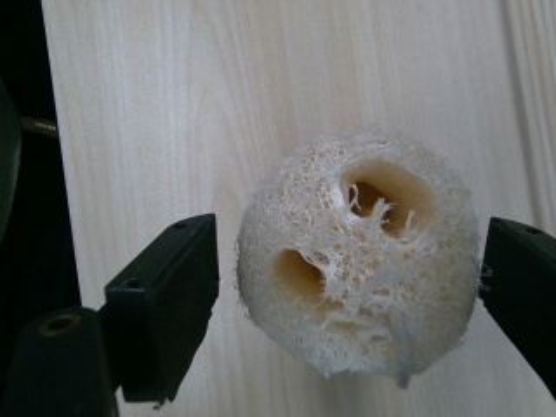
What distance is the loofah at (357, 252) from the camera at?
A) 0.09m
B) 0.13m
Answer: A) 0.09m
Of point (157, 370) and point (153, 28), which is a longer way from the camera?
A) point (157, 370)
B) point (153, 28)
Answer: B) point (153, 28)
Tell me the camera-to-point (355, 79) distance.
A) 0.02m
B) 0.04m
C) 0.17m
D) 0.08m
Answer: C) 0.17m
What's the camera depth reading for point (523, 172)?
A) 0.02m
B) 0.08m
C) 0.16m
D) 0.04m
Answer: C) 0.16m
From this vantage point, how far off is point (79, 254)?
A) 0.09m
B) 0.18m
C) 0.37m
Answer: B) 0.18m
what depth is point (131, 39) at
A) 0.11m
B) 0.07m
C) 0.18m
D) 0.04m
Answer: C) 0.18m
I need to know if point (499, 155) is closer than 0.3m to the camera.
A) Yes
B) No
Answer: A) Yes
